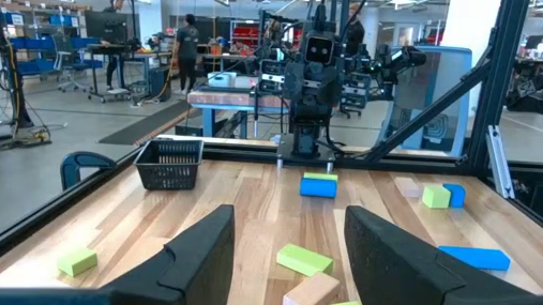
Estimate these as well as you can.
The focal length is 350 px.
<question>Please report the distance between the lens and the surface at 150,216. Report lengths in inches. Roughly is fine. Reply in plain English.</question>
<answer>From the lens, the surface at 150,216 is about 20 in away.</answer>
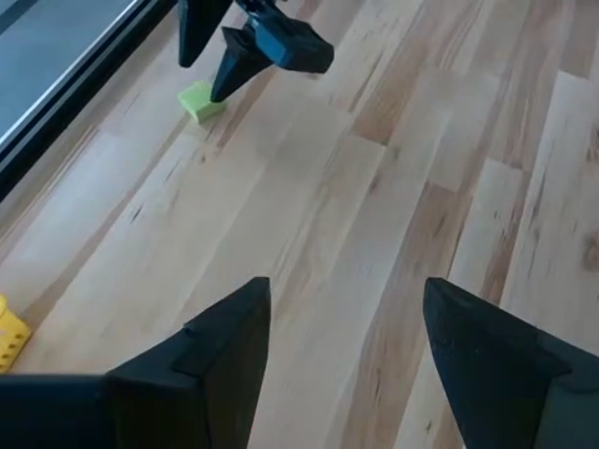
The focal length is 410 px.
<question>Please report the distance between the lens and the surface at 181,74. Report lengths in inches. Roughly is fine. Reply in plain English.</question>
<answer>From the lens, the surface at 181,74 is about 16 in away.</answer>
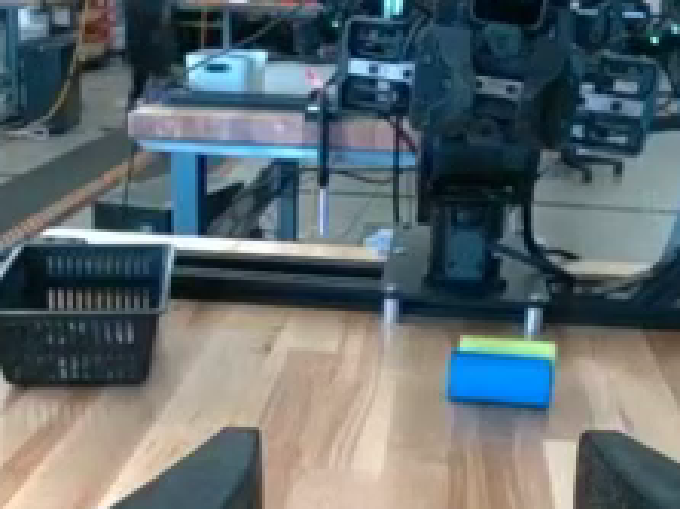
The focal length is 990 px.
<question>Please report the distance between the lens and the surface at 477,501. Report lengths in inches. Roughly is fine. Reply in plain English.</question>
<answer>From the lens, the surface at 477,501 is about 20 in away.</answer>
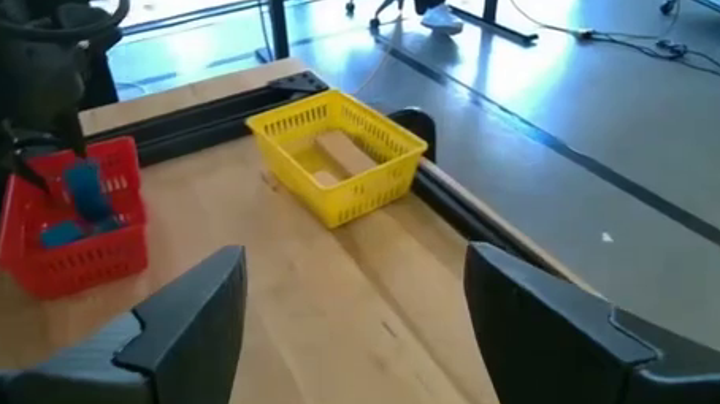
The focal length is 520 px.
<question>Please report the distance between the lens and the surface at 321,64. Report lengths in inches. Roughly is fine. Reply in plain English.</question>
<answer>From the lens, the surface at 321,64 is about 115 in away.</answer>
